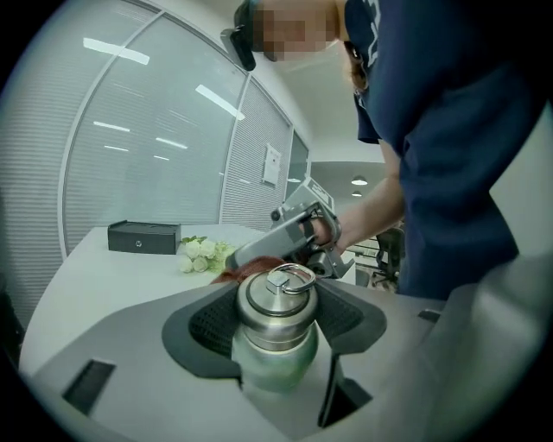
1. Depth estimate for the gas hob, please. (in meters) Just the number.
gas hob not found
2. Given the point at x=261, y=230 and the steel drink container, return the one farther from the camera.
point at x=261, y=230
